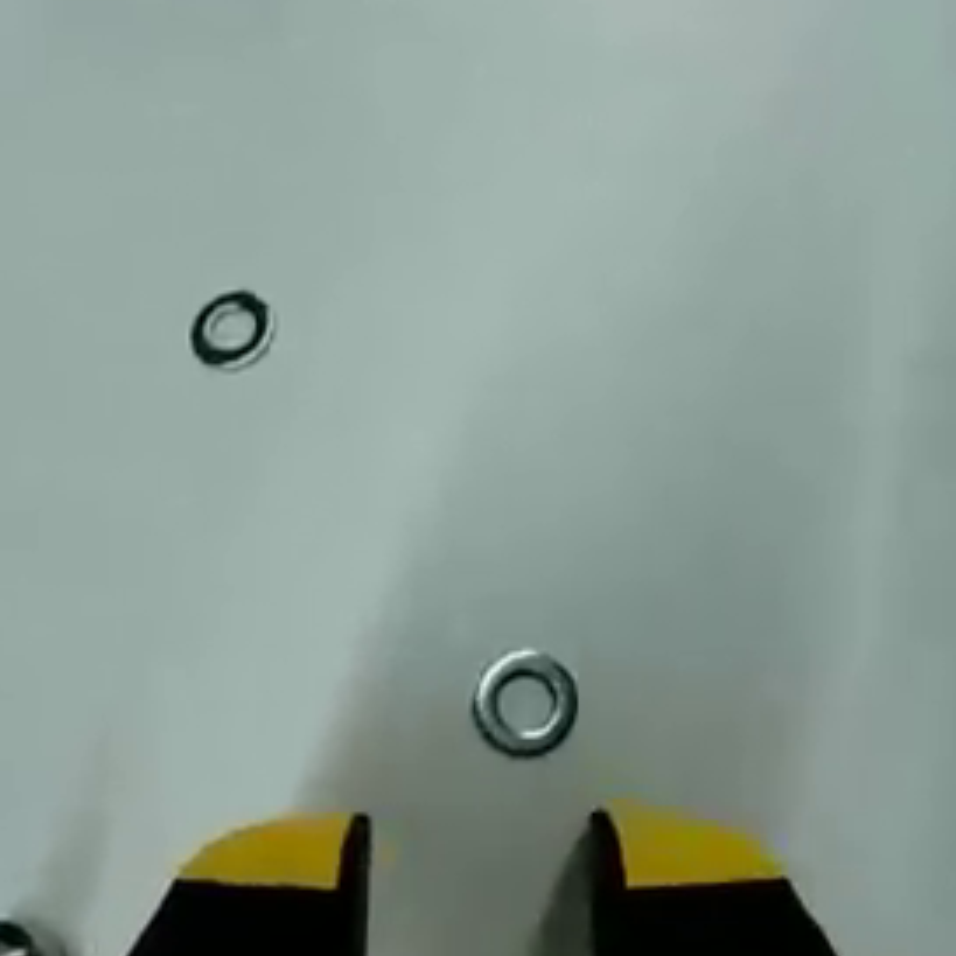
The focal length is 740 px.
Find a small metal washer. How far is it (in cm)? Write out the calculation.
Location: (530, 667)
Endpoints: (525, 653), (525, 758)
Apparent size = 758 - 653 = 105 px
Physical size: about 2.0 cm
Depth = focal length * physical size / apparent size = 740 * 2.0 / 105 = 14.1 cm
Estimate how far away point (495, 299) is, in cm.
16.2
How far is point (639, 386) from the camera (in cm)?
15.6
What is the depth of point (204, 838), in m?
0.125
